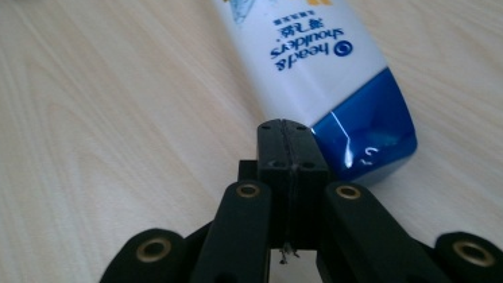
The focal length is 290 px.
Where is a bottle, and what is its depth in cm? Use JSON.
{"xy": [318, 72], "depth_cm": 11.7}
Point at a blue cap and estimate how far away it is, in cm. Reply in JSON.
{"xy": [364, 134], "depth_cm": 10.8}
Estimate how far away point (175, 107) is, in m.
0.15
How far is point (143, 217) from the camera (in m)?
0.13
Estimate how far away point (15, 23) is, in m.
0.20
